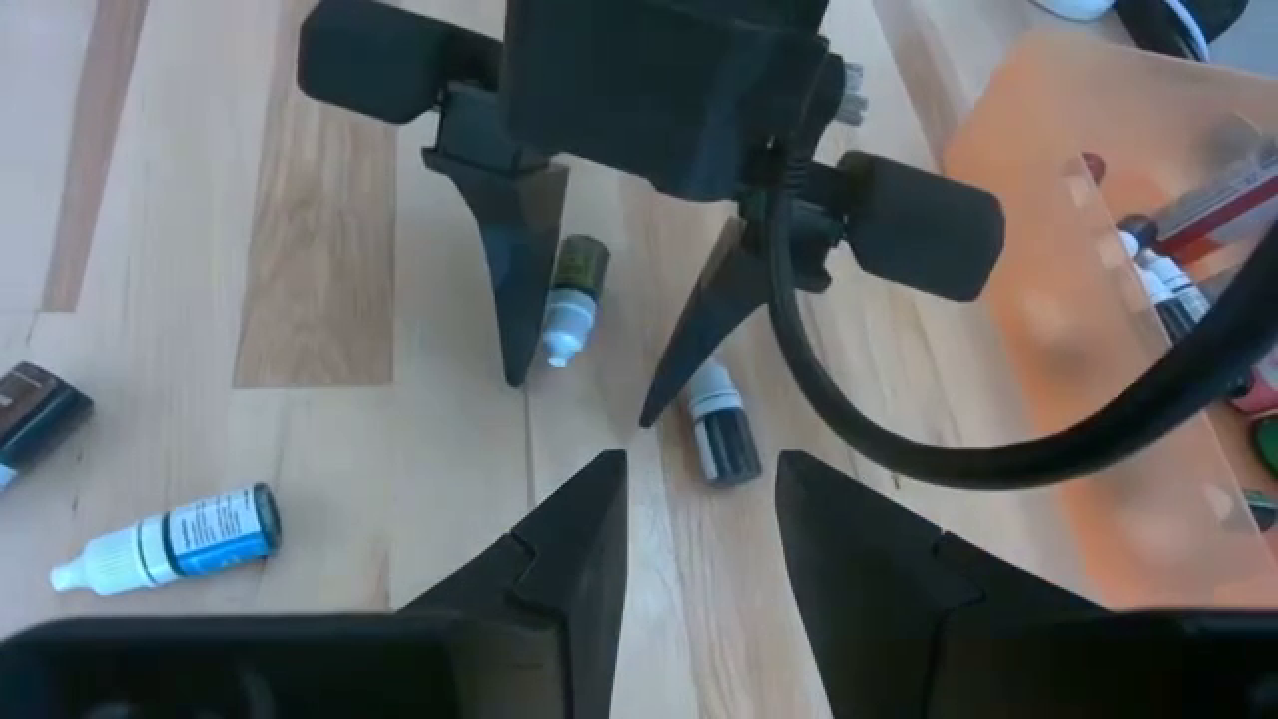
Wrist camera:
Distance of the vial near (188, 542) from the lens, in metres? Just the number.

0.162

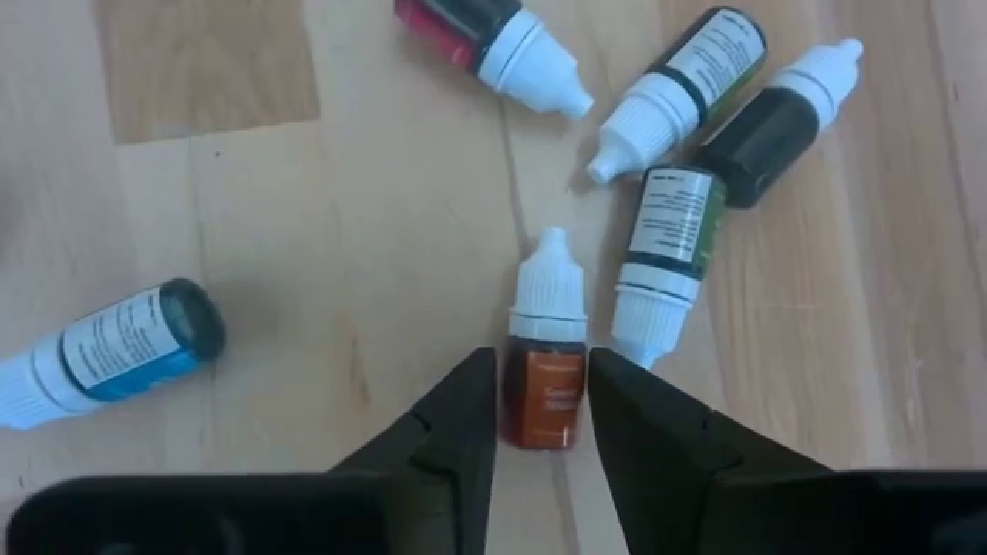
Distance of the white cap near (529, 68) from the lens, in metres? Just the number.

0.108

